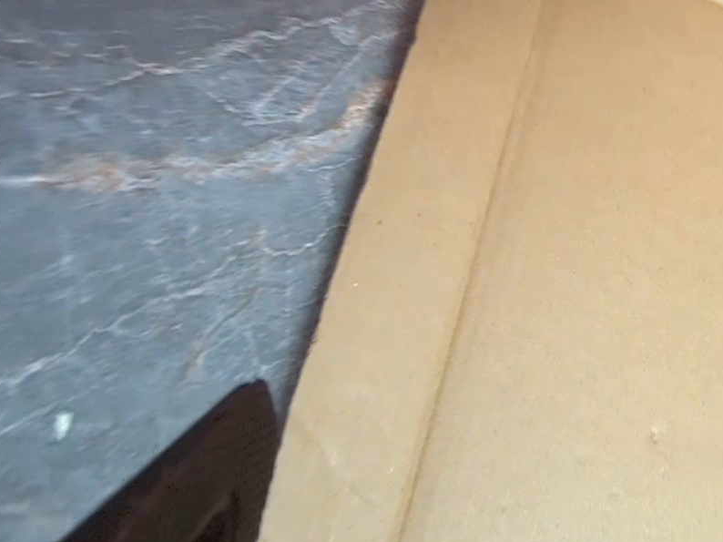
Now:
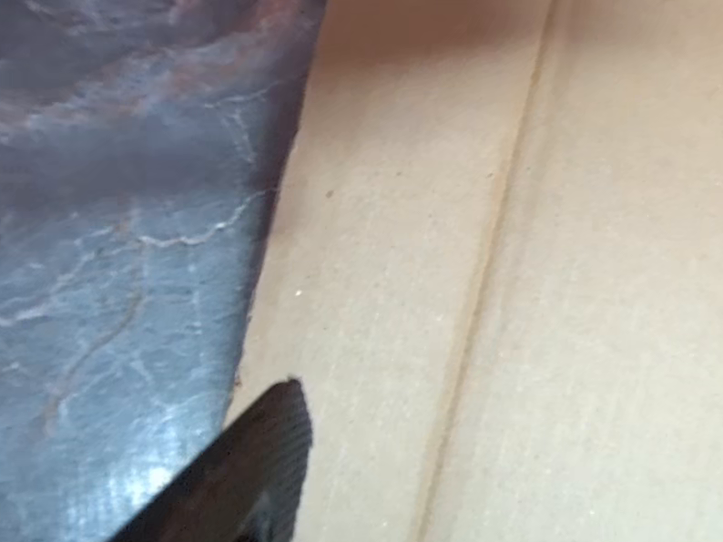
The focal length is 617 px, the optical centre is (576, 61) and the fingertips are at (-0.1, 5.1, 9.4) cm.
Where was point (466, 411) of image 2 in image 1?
[449, 389]
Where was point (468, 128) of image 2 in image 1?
[460, 191]
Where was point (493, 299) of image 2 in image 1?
[469, 308]
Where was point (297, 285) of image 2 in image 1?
[355, 279]
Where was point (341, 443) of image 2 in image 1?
[369, 398]
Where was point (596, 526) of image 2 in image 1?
[536, 494]
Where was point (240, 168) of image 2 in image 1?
[325, 209]
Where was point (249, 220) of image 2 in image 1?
[326, 243]
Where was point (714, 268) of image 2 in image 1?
[614, 299]
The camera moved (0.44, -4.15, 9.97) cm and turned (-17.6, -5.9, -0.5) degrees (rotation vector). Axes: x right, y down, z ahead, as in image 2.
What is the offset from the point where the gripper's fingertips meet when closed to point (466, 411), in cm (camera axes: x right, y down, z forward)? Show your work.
In image 1: (449, 389)
Lens distortion: small
Without the rotation = (449, 389) rotated by (17.6, 5.9, 0.5) degrees = (522, 170)
Disparity in y = 170 - 411 = -241 px
Pixels from centre = 170 - 61 = 109 px
Depth = (focal length · move down - pixels from centre · move ahead) / disparity = (617 · (-4.15) - 109 · 9.97) / (-241) = (-2560.55 - 1086.73) / (-241) = -3647.28 / (-241) = 15.1 cm
Right of the camera ≈ -2.7 cm
Down from the camera ≈ 8.0 cm
Offset = (right, down, depth) - fingertips = (-2.7, 8.0, 15.1) - (-0.1, 5.1, 9.4) = (-2.6, 2.9, 5.7) cm
Would the fingertips close on that exact spot? no
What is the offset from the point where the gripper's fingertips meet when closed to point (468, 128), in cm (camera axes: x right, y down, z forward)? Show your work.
In image 1: (460, 191)
Lens distortion: small, but non-square pixels can throw off triangulation
Depth by eye ≈ 14.2 cm
Right of the camera = (x - centre x) · depth / focal length = (468 - 576) · 14.2 / 617 = -2.5 cm
Down from the camera = (y - centre y) · depth / focal length = (128 - 61) · 14.2 / 617 = 1.5 cm
Offset = (right, down, depth) - fingertips = (-2.5, 1.5, 14.2) - (-0.1, 5.1, 9.4) = (-2.4, -3.6, 4.8) cm
Would the fingertips close on that exact spot? no
